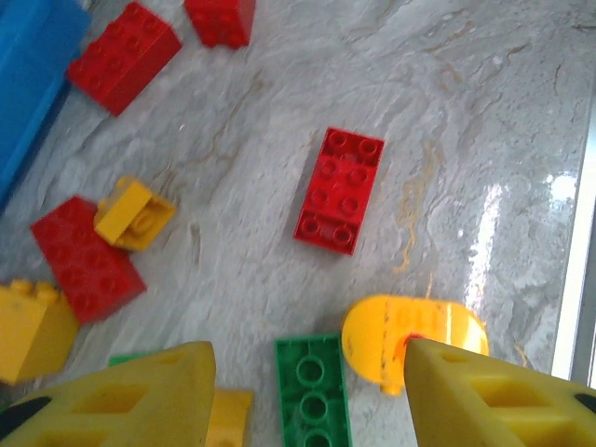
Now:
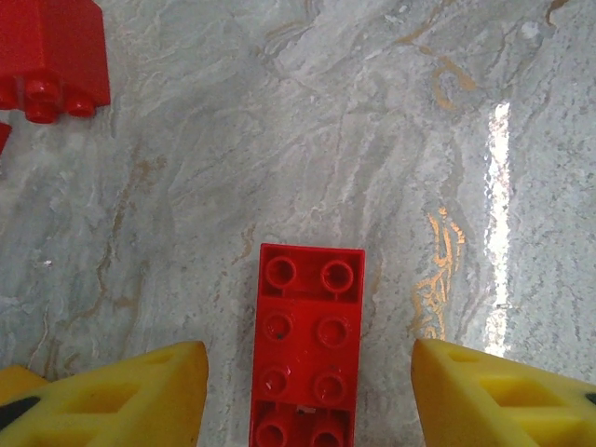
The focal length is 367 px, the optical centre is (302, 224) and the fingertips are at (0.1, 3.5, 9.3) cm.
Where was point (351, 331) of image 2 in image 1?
[370, 179]
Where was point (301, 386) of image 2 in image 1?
[334, 203]
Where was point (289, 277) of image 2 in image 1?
[341, 143]
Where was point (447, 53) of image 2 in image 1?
[450, 62]
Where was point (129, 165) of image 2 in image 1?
[251, 81]
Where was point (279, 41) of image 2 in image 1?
[357, 35]
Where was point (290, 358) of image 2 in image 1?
[332, 186]
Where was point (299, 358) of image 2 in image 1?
[337, 186]
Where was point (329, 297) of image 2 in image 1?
[359, 161]
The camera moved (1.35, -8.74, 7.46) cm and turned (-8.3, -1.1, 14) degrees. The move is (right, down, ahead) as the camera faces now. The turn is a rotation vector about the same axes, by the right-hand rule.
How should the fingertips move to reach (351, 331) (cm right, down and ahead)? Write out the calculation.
Match in image 1: (370, 179)
Lens distortion: small
Corrected for the turn = (370, 179) rotated by (8.3, 1.1, -14) degrees = (360, 107)
Parallax in y = 107 − 331 = -224 px
Pixels from centre = 107 − 224 = -117 px
Depth = (focal length × move down − pixels from centre × move ahead) ÷ parallax = (367 × (-8.74) − (-117) × 7.46) ÷ (-224) = (-3207.58 − (-872.82)) ÷ (-224) = -2334.76 ÷ (-224) = 10.4 cm
Right of the camera = (x − centre x) × depth ÷ focal length = (351 − 302) × 10.4 ÷ 367 = 1.4 cm
Down from the camera = (y − centre y) × depth ÷ focal length = (331 − 224) × 10.4 ÷ 367 = 3.0 cm
Offset = (right, down, depth) − fingertips = (1.4, 3.0, 10.4) − (0.1, 3.5, 9.3) = (1.3, -0.5, 1.1) cm
Between the fingers? maybe
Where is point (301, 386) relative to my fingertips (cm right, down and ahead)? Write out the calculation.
Match in image 1: (334, 203)
Lens distortion: small
Corrected for the turn = (334, 203) rotated by (8.3, 1.1, -14) degrees = (329, 141)
Parallax in y = 141 − 386 = -245 px
Pixels from centre = 141 − 224 = -83 px
Depth = (focal length × move down − pixels from centre × move ahead) ÷ parallax = (367 × (-8.74) − (-83) × 7.46) ÷ (-245) = (-3207.58 − (-619.18)) ÷ (-245) = -2588.4 ÷ (-245) = 10.6 cm
Right of the camera = (x − centre x) × depth ÷ focal length = (301 − 302) × 10.6 ÷ 367 = 0.0 cm
Down from the camera = (y − centre y) × depth ÷ focal length = (386 − 224) × 10.6 ÷ 367 = 4.7 cm
Offset = (right, down, depth) − fingertips = (0.0, 4.7, 10.6) − (0.1, 3.5, 9.3) = (-0.1, 1.2, 1.3) cm
Between the fingers? maybe
